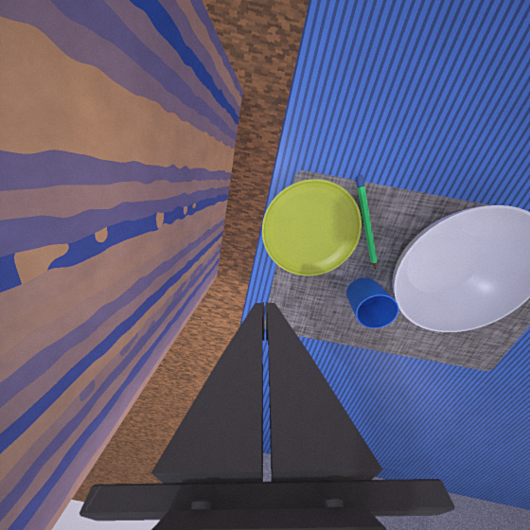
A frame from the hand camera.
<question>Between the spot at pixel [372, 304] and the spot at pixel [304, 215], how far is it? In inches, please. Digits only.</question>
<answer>7.0</answer>
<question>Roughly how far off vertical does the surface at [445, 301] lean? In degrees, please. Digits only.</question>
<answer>51</answer>
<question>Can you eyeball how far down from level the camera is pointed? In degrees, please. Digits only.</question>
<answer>67</answer>
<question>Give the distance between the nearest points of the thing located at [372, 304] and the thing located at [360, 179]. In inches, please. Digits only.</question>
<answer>0.6</answer>
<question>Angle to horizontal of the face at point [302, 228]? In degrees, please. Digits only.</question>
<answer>0</answer>
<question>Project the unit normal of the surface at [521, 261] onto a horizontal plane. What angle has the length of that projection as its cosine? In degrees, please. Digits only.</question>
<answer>38</answer>
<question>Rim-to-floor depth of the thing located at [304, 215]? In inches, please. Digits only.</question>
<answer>0.4</answer>
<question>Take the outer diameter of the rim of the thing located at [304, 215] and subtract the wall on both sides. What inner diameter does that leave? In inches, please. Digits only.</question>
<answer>5.1</answer>
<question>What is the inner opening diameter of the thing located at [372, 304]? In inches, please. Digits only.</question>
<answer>2.0</answer>
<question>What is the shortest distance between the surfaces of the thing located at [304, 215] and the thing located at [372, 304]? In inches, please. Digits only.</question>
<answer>1.6</answer>
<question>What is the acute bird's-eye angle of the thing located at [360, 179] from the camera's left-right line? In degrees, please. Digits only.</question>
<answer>70</answer>
